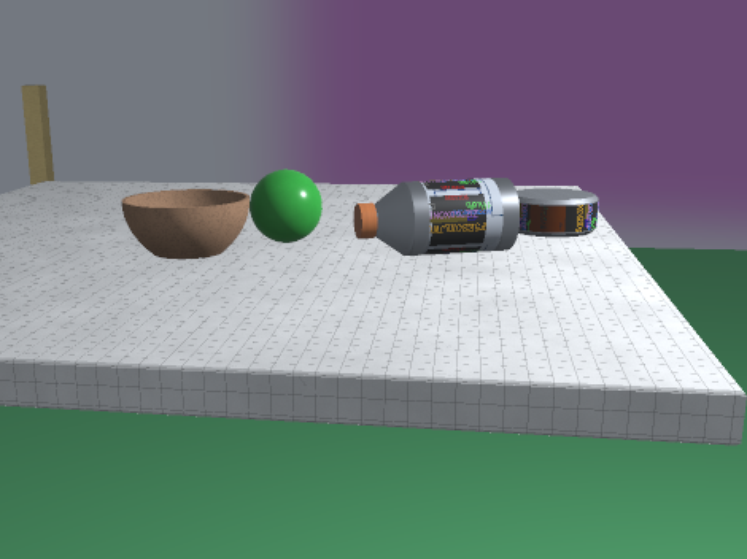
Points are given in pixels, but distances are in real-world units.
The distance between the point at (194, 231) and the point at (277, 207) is 8.8 cm.
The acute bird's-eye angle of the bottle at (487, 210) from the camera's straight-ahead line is 75 deg.
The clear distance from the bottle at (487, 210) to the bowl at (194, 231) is 9.2 cm.
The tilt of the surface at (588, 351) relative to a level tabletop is 0 deg.
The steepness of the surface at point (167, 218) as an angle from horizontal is 82 deg.
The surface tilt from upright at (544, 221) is 0 deg.
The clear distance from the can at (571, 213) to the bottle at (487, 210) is 5.0 cm.
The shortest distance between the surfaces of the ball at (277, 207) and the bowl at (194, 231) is 0.6 cm.
